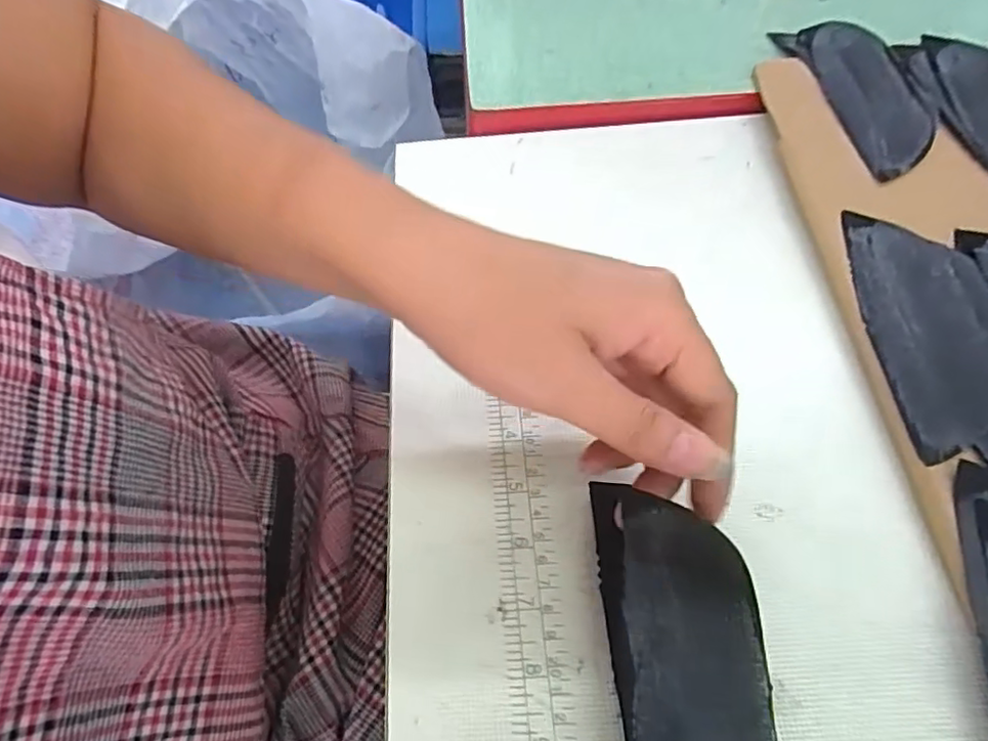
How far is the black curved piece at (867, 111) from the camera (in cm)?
34.3
